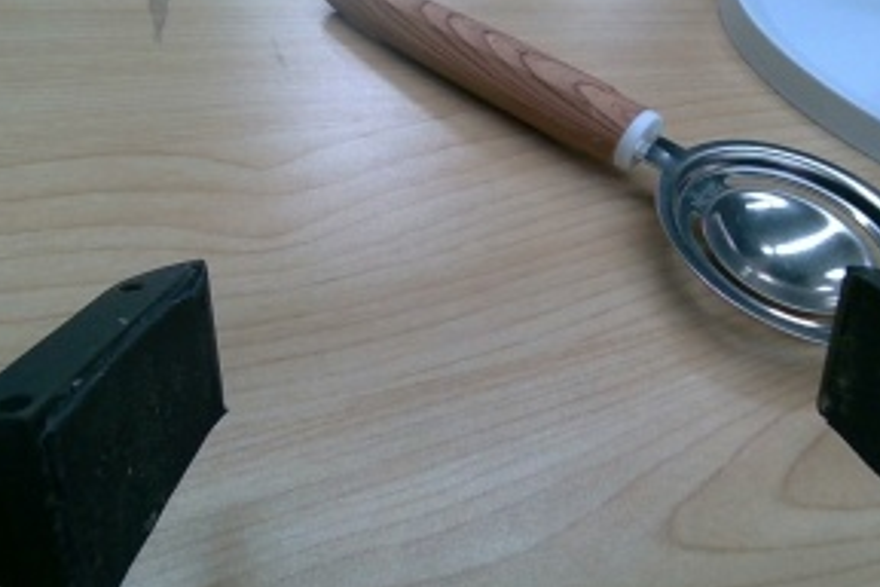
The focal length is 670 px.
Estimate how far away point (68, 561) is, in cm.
6.1
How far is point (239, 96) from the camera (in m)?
0.190
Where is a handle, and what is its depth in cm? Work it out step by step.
Pixel: (545, 90)
Opposite edges: (475, 92), (504, 35)
Size in pixels = √((504 − 475)² + (92 − 35)²) = 64 px
Physical size ≈ 1.9 cm
Depth = focal length × physical size ÷ size in pixels = 670 × 1.9 ÷ 64 = 19.9 cm
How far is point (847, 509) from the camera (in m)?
0.131
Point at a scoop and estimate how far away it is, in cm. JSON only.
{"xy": [774, 218], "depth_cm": 17.1}
